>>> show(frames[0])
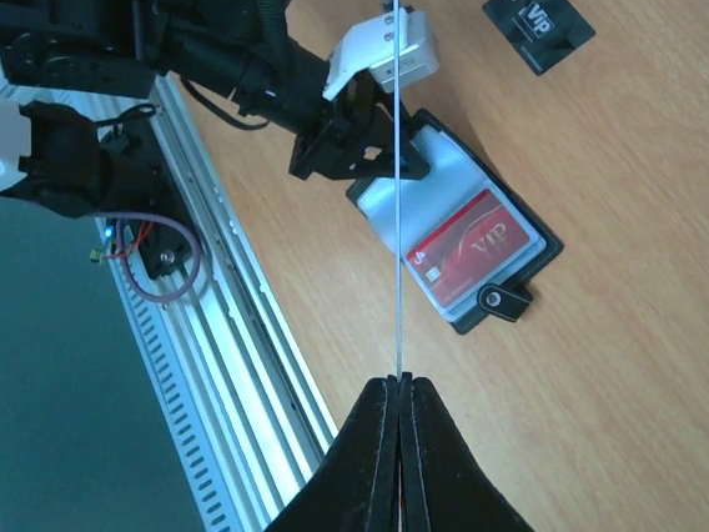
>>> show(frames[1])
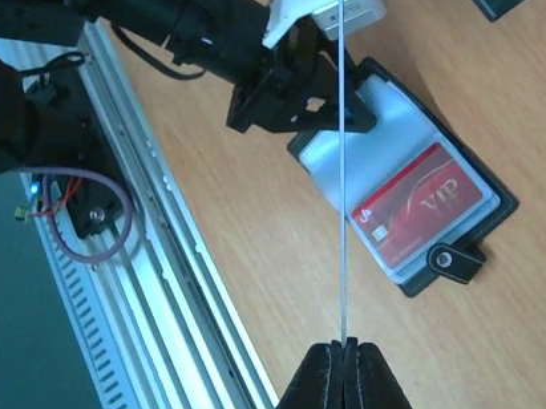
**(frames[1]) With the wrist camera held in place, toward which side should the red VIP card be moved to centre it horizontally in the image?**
left

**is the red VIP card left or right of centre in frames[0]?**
right

